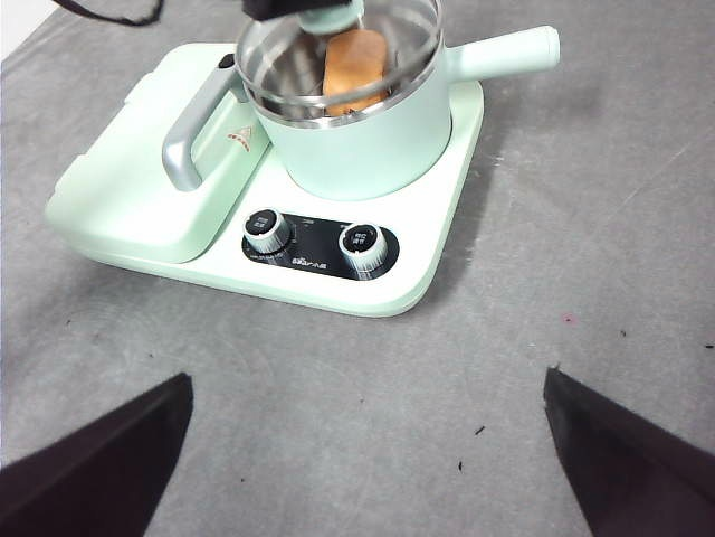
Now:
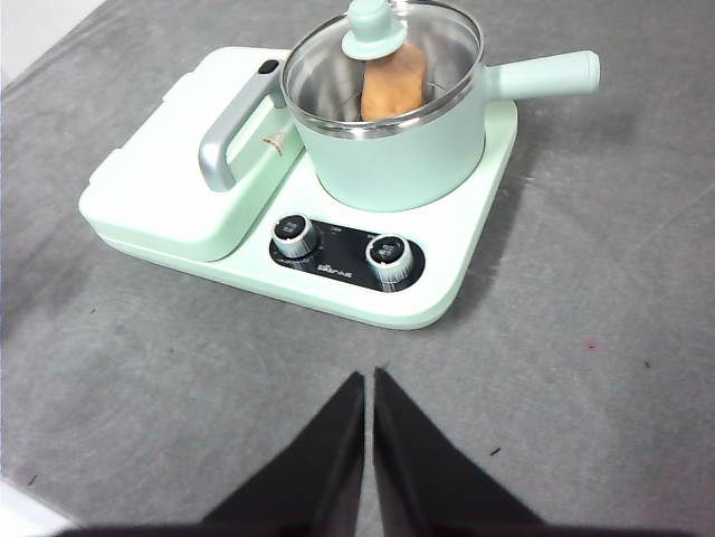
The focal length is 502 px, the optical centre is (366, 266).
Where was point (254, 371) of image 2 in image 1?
[235, 370]
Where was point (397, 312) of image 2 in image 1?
[374, 300]
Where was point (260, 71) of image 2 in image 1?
[221, 65]
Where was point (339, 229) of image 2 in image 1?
[311, 221]
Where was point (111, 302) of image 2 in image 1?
[86, 311]
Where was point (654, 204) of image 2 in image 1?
[622, 175]
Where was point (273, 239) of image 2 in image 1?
[245, 236]
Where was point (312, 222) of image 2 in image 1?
[283, 215]
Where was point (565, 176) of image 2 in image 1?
[534, 153]
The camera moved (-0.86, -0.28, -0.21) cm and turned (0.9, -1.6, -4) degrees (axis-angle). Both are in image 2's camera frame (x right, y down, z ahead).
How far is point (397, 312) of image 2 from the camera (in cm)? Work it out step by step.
Same point in image 1: (374, 300)
Lens distortion: small
Corrected for the turn = (374, 300) rotated by (-0.9, 1.6, 4) degrees = (385, 309)
Shift in x = 385 - 397 = -12 px
Pixels from centre = 385 - 366 = 19 px
Depth = (focal length * move right - pixels from centre * move ahead) / shift = (502 * (-0.86) - 19 * (-0.21)) / (-12) = (-431.72 - (-3.99)) / (-12) = -427.73 / (-12) = 35.6 cm
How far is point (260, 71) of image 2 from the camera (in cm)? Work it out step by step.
Same point in image 1: (221, 65)
Lens distortion: small
Corrected for the turn = (221, 65) rotated by (-0.9, 1.6, 4) degrees = (251, 67)
Shift in x = 251 - 260 = -9 px, too small to triangulate
Depth by eye ~ 44.4 cm
